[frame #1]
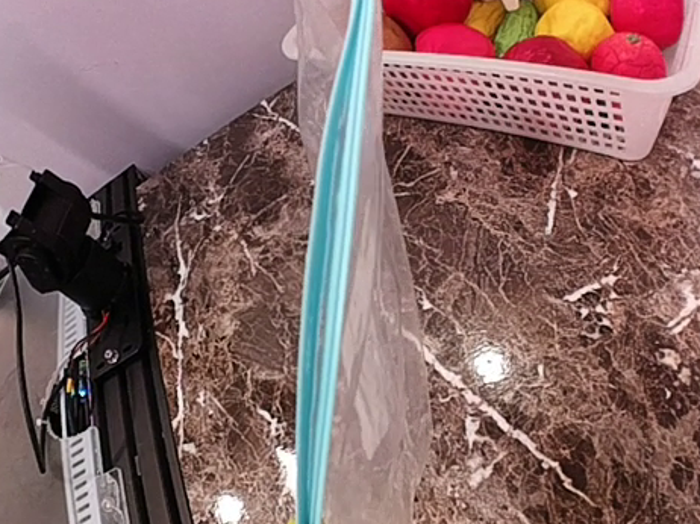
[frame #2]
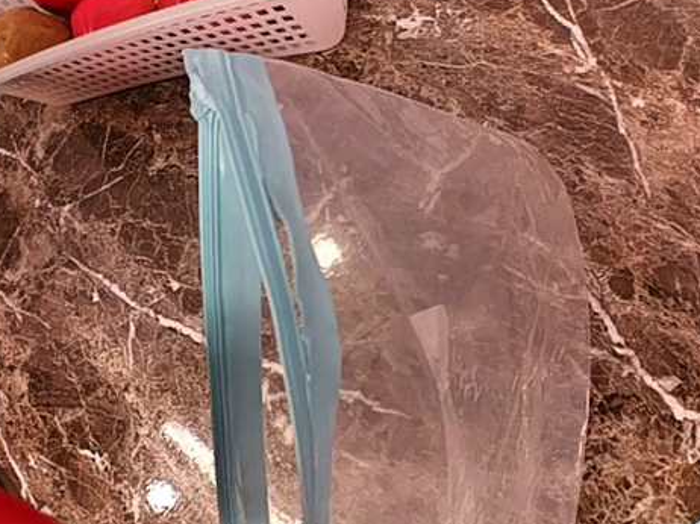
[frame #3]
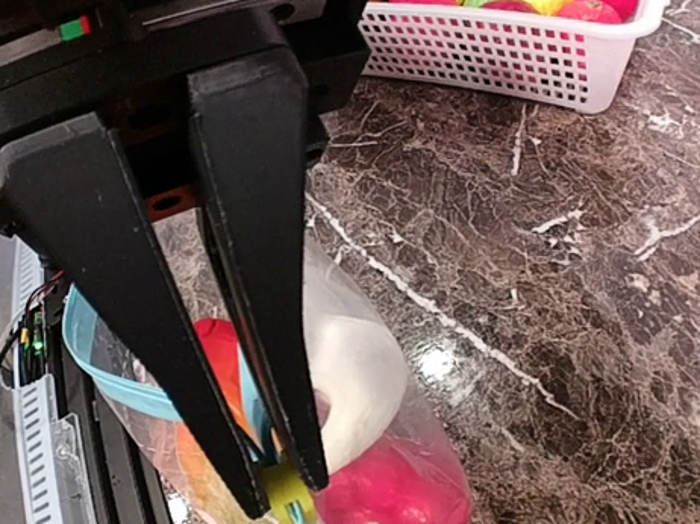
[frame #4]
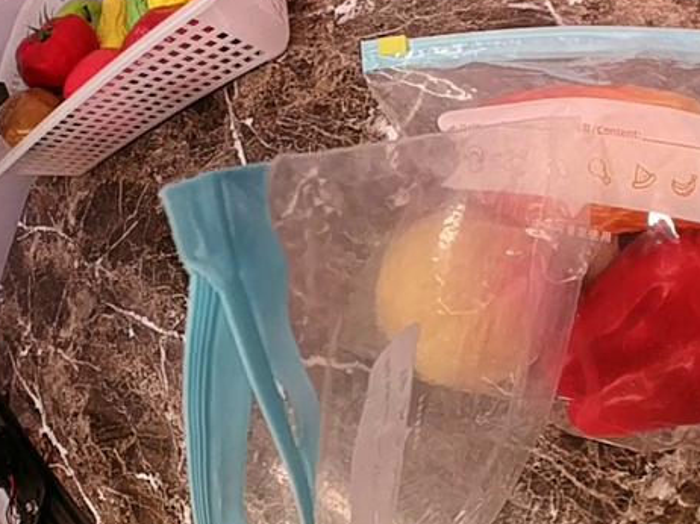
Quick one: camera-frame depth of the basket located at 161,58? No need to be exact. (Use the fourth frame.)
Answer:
310 mm
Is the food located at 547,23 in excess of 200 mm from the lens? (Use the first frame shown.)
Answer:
yes
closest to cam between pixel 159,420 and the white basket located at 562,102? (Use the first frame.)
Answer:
the white basket located at 562,102
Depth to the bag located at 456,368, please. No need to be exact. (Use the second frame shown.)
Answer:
268 mm
